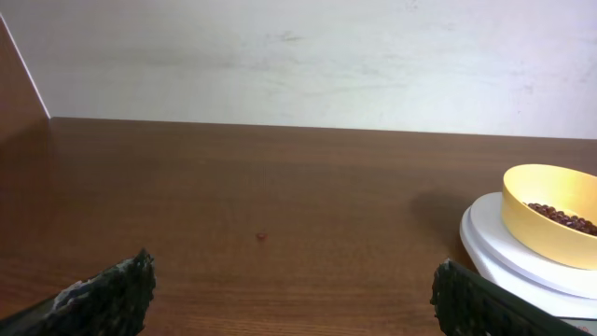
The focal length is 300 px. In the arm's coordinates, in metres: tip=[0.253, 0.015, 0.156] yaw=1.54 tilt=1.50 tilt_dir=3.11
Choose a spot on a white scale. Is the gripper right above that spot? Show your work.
White scale: at (556, 286)
Spot straight below the gripper: below the image
Error right in the image ≈ 0.227 m
Error up in the image ≈ 0.111 m
Image right, in the arm's axes = (cos(yaw), sin(yaw)) = (cos(1.54), sin(1.54)) = (0.031, 1.000)
Image up, in the arm's axes = (-sin(yaw), cos(yaw)) = (-1.000, 0.031)
Move = error right × image right + error up × image up = 0.227 × (0.031, 1.000) + 0.111 × (-1.000, 0.031) = (-0.104, 0.230) m
Target = tip + move = (0.253, 0.015) + (-0.104, 0.230) = (0.149, 0.245) m
Distance to move = √((-0.104)² + 0.230²) = 0.252 m
Lined up (within 0.02 m)? 0.252 ≥ 0.02, so no
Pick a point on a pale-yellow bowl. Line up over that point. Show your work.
Pale-yellow bowl: at (558, 187)
Spot straight below the gripper: below the image
Error right in the image ≈ 0.285 m
Error up in the image ≈ 0.209 m
Image right, in the arm's axes = (cos(yaw), sin(yaw)) = (cos(1.54), sin(1.54)) = (0.031, 1.000)
Image up, in the arm's axes = (-sin(yaw), cos(yaw)) = (-1.000, 0.031)
Move = error right × image right + error up × image up = 0.285 × (0.031, 1.000) + 0.209 × (-1.000, 0.031) = (-0.200, 0.291) m
Target = tip + move = (0.253, 0.015) + (-0.200, 0.291) = (0.053, 0.306) m
Distance to move = √((-0.200)² + 0.291²) = 0.353 m
Lined up to begin with (within 0.02 m)? 0.353 ≥ 0.02, so no
